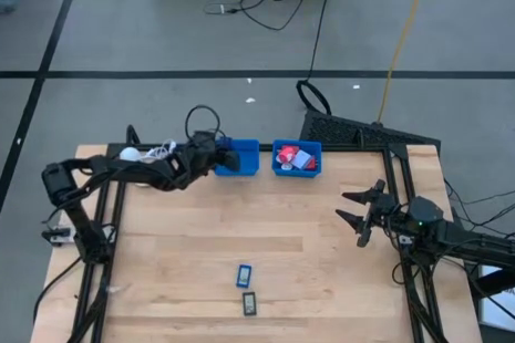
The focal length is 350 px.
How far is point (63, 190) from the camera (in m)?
0.690
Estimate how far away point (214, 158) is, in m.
0.983
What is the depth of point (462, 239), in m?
0.843
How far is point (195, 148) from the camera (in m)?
0.857
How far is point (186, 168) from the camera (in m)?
0.880
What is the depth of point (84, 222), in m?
0.834
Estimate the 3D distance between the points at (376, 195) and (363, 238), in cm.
13.1
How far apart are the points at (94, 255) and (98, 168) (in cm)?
32.0
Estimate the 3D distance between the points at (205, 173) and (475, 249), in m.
0.701
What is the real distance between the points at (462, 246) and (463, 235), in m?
0.027
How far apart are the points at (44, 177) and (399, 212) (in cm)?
80.6
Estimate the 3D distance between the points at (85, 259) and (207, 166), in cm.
40.5
